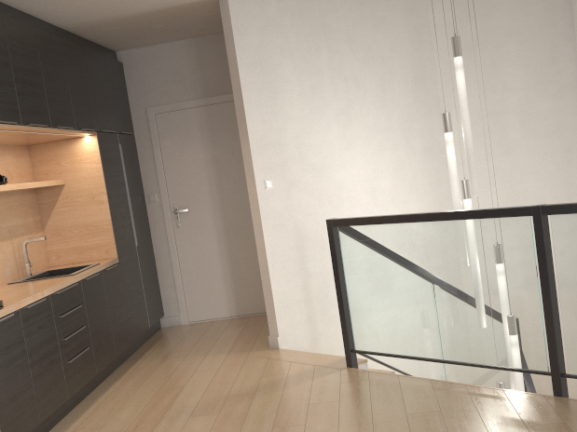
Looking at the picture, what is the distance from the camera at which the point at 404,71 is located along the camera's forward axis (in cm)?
741

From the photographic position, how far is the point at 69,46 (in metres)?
6.35

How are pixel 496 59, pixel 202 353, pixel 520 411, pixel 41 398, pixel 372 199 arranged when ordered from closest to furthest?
pixel 520 411 → pixel 41 398 → pixel 202 353 → pixel 372 199 → pixel 496 59

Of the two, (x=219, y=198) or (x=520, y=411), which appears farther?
(x=219, y=198)

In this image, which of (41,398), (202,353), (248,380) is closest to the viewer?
(41,398)

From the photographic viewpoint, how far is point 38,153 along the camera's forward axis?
22.2 feet

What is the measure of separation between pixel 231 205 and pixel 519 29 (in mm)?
3050

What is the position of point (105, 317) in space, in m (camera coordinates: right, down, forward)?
(-1.40, 0.77, 6.24)

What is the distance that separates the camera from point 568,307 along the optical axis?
14.0 feet

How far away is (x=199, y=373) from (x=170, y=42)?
11.2 ft

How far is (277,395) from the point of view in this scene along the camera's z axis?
508 centimetres

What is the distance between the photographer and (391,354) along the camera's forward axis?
5.23 m

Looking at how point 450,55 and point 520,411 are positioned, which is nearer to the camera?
point 520,411

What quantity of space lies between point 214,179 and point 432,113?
2.10 meters

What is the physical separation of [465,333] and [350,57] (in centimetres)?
303

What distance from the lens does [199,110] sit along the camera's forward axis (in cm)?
787

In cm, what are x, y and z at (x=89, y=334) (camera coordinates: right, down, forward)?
(-142, 85, 583)

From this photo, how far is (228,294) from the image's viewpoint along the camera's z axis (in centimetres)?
798

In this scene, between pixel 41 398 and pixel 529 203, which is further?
pixel 529 203

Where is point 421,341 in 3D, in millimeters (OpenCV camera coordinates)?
(804, 760, 5025)

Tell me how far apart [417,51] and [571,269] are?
3.76m

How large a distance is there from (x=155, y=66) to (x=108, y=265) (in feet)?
7.46

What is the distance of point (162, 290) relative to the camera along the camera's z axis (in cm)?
803
